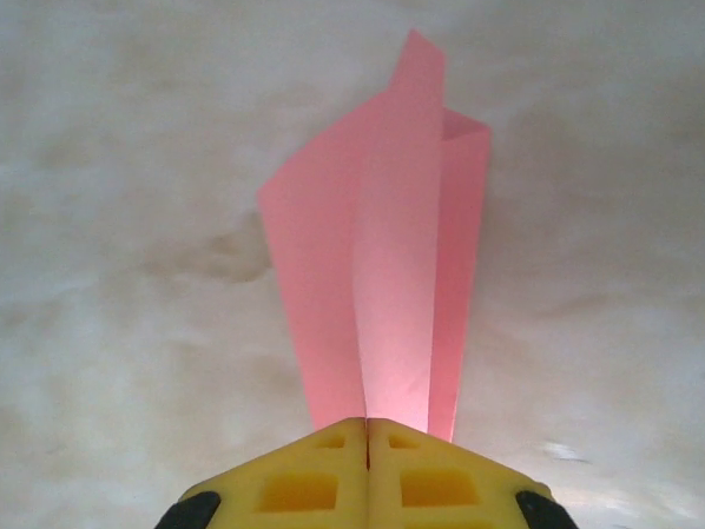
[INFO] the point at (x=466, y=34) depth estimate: 148mm
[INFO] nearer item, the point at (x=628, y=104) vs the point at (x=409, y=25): the point at (x=628, y=104)
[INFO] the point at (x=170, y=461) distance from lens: 203mm
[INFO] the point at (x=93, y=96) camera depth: 204mm
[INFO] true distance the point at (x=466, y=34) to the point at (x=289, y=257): 97mm
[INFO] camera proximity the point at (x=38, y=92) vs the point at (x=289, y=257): the point at (x=289, y=257)
